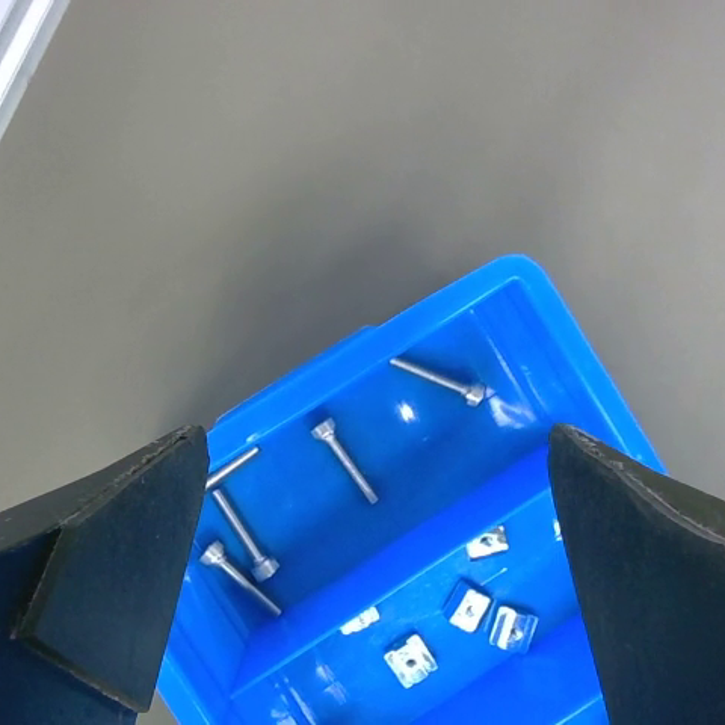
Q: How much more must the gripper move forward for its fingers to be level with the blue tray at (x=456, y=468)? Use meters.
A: 0.068 meters
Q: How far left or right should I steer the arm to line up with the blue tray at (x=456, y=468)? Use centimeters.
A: right 4.1 centimeters
